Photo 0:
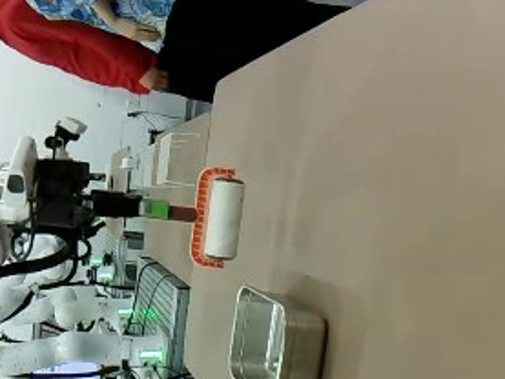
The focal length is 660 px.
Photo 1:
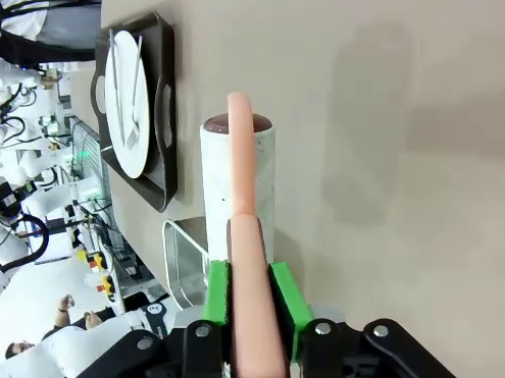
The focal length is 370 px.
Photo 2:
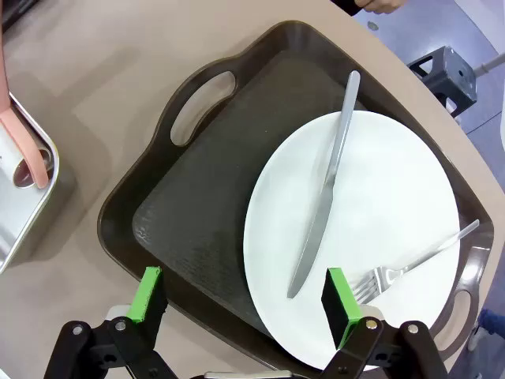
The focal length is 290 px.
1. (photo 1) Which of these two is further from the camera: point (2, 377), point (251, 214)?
point (2, 377)
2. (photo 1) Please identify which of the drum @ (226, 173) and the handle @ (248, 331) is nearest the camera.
the handle
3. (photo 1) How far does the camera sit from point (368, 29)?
approximately 0.23 metres
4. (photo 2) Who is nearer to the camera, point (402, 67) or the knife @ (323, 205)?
the knife @ (323, 205)
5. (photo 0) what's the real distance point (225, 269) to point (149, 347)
approximately 1.26 metres
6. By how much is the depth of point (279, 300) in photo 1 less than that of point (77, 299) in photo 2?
0.08 metres
